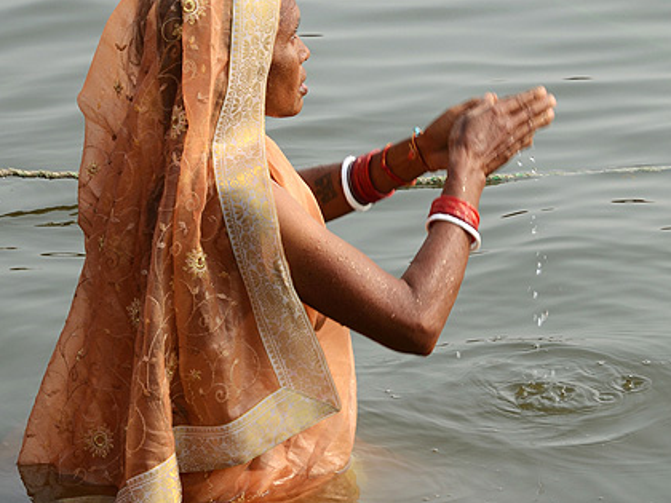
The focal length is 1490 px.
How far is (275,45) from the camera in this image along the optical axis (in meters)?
3.07

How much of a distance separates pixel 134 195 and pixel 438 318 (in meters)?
0.65

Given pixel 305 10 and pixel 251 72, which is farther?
pixel 305 10

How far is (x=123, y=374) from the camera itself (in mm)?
3074

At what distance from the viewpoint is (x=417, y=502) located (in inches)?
140

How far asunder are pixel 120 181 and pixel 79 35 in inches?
193

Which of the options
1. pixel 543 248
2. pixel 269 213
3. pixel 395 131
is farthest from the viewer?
pixel 395 131

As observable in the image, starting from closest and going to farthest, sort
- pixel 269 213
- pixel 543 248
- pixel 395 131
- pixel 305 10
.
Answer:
pixel 269 213, pixel 543 248, pixel 395 131, pixel 305 10

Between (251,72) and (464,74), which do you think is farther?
(464,74)

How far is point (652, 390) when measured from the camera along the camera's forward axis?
13.5ft

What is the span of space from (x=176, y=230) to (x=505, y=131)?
2.53 ft

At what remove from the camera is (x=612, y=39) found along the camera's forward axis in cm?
729

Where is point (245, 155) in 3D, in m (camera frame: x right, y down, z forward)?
(-0.17, -0.19, 2.89)

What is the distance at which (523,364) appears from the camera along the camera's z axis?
433 cm

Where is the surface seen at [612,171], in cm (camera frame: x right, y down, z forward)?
(109, -31, 581)

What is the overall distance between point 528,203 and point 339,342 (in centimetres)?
241

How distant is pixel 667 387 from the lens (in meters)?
4.12

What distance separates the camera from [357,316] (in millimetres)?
2975

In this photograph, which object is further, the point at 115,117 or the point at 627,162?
the point at 627,162

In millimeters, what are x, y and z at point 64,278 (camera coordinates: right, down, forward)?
(-917, 92, 5100)

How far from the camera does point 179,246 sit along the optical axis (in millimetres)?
2878

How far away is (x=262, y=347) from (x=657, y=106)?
150 inches

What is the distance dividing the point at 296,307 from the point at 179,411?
1.11 ft
